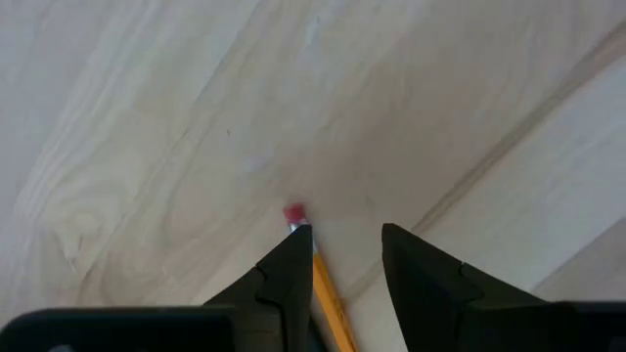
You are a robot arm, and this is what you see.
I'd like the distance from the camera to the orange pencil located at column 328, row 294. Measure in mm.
128 mm

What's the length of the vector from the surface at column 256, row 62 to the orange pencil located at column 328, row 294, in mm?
94 mm

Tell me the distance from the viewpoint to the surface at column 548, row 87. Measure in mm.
100 mm

